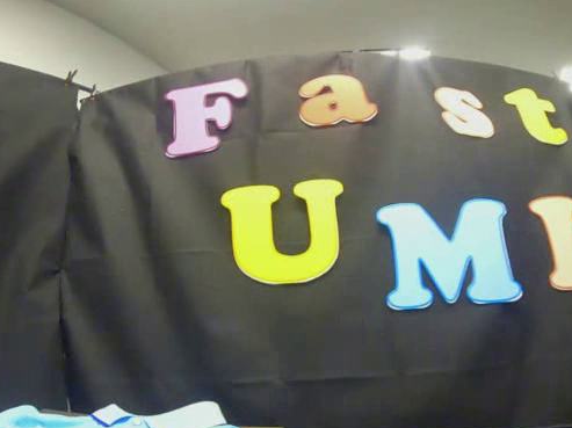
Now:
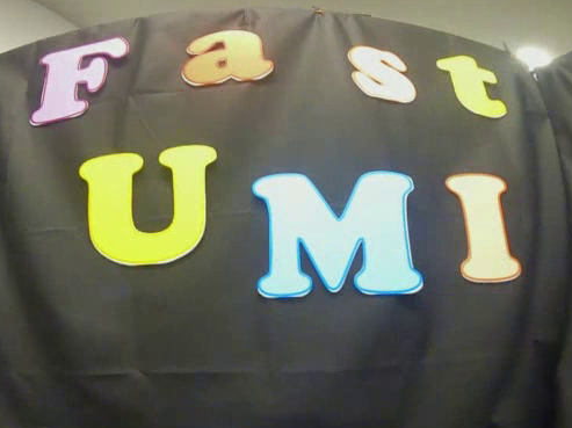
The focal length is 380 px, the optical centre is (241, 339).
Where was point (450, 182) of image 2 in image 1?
[533, 205]
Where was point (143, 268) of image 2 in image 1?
[285, 286]
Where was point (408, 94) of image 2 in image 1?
[489, 129]
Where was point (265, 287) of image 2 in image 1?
[393, 300]
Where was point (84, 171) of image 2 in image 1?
[225, 200]
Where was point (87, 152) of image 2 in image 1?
[226, 183]
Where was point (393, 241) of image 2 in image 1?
[495, 258]
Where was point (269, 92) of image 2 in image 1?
[377, 132]
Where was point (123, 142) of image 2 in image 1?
[258, 175]
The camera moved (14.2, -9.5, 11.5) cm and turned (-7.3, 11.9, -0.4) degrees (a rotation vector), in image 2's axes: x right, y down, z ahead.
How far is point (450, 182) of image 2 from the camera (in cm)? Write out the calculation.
Match in image 1: (533, 205)
Lens distortion: too large to triangulate
Depth ~ 70.6 cm
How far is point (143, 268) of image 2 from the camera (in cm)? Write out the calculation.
Match in image 1: (285, 286)
Lens distortion: too large to triangulate
Depth ~ 81.2 cm
